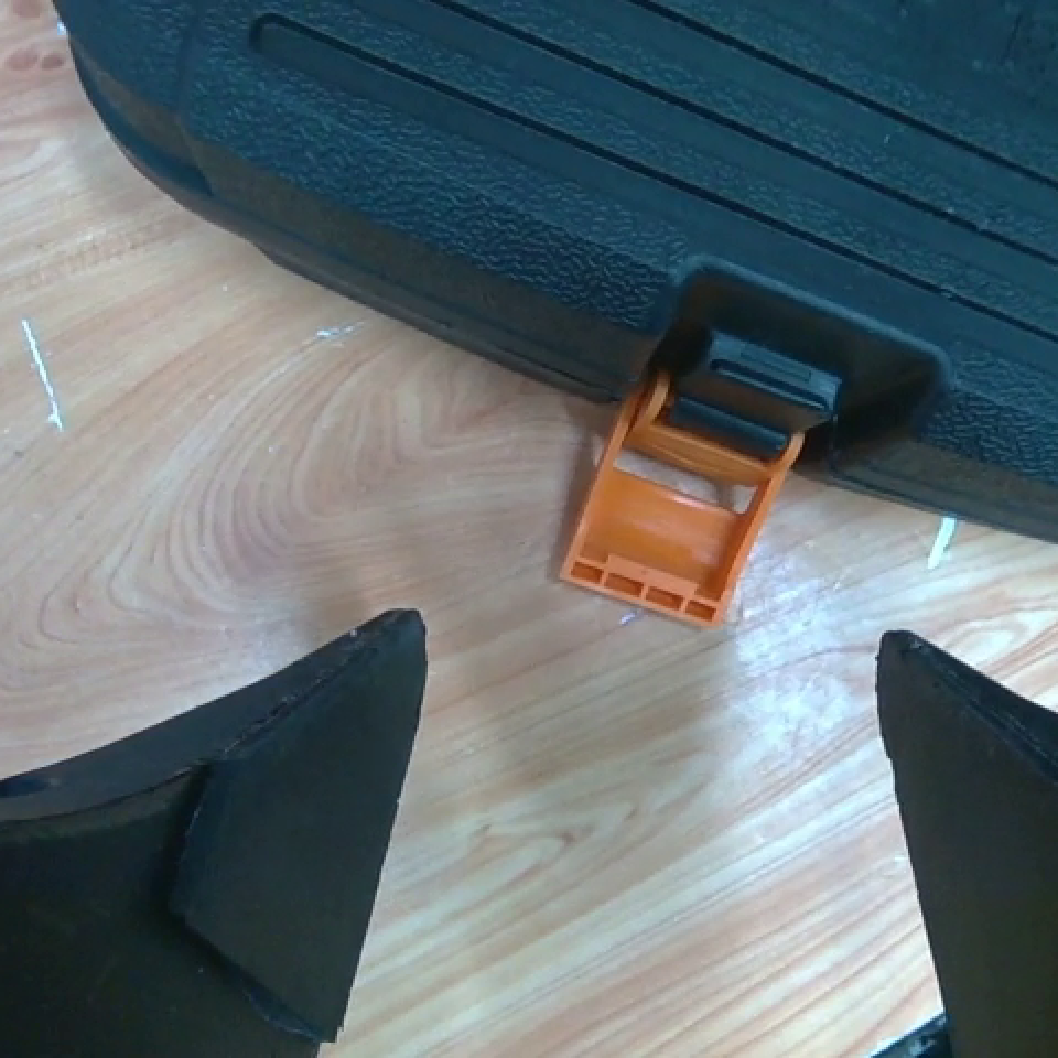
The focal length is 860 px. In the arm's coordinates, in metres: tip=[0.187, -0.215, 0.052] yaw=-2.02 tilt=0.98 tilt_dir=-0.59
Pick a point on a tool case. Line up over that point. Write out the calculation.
Tool case: at (1003, 252)
Going straight down, the gripper lands at: (613, 636)
Error right in the picture: about 0.051 m
Error up in the picture: about 0.063 m
Picture right, in the arm's axes = (cos(yaw), sin(yaw)) = (cos(-2.02), sin(-2.02)) = (-0.434, -0.901)
Picture up, in the arm's axes = (-sin(yaw), cos(yaw)) = (0.901, -0.434)
Move = error right * picture right + error up * picture up = 0.051 * (-0.434, -0.901) + 0.063 * (0.901, -0.434) = (0.035, -0.073) m
Goal = tip + move = (0.187, -0.215) + (0.035, -0.073) = (0.222, -0.288) m
Length of the move = sqrt(0.035^2 + (-0.073)^2) = 0.081 m
Lined up to begin with (within 0.02 m)? 0.081 >= 0.02, so no
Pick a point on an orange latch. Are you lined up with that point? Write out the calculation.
Orange latch: at (662, 549)
Going straight down, the gripper lands at: (613, 636)
Error right in the picture: about 0.010 m
Error up in the picture: about 0.019 m
Picture right, in the arm's axes = (cos(yaw), sin(yaw)) = (cos(-2.02), sin(-2.02)) = (-0.434, -0.901)
Picture up, in the arm's axes = (-sin(yaw), cos(yaw)) = (0.901, -0.434)
Move = error right * picture right + error up * picture up = 0.010 * (-0.434, -0.901) + 0.019 * (0.901, -0.434) = (0.013, -0.017) m
Goal = tip + move = (0.187, -0.215) + (0.013, -0.017) = (0.200, -0.232) m
Length of the move = sqrt(0.013^2 + (-0.017)^2) = 0.021 m
Lined up (within 0.02 m)? 0.021 >= 0.02, so no
